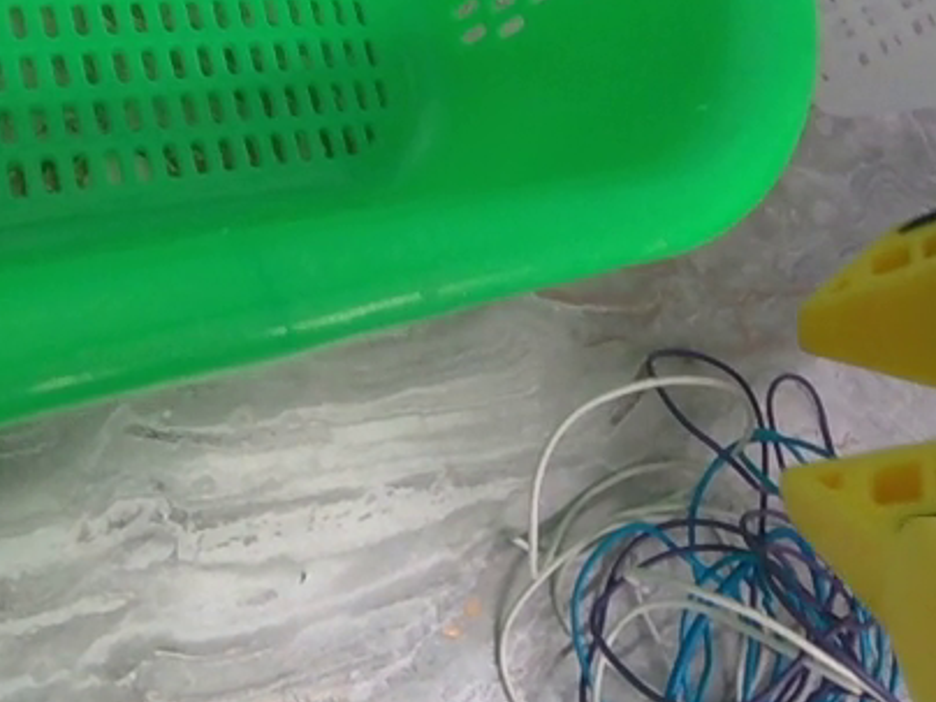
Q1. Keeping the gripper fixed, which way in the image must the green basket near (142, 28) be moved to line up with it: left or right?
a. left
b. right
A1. b.

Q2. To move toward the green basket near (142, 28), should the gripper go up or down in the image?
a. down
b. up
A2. b.

